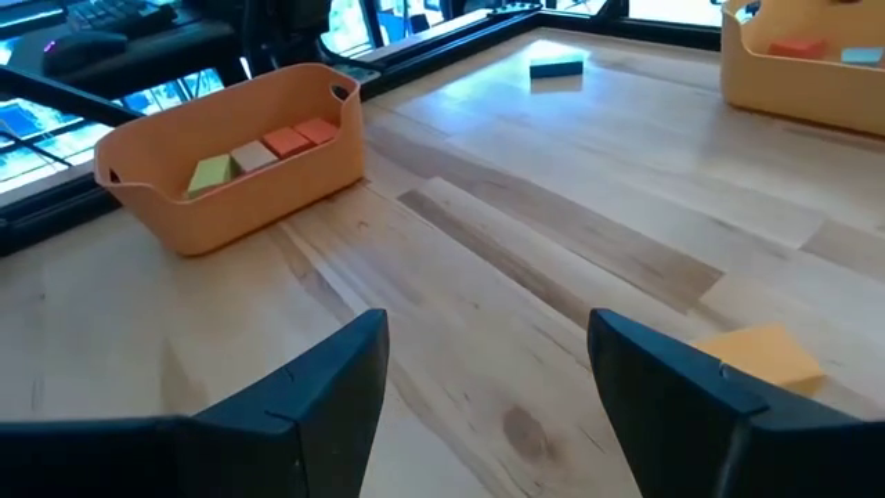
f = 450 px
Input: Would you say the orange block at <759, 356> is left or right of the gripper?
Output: Right.
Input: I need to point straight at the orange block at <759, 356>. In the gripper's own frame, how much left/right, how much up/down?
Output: Right: 11.7cm and down: 5.1cm.
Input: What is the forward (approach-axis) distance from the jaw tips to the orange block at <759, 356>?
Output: Around 6.3cm.
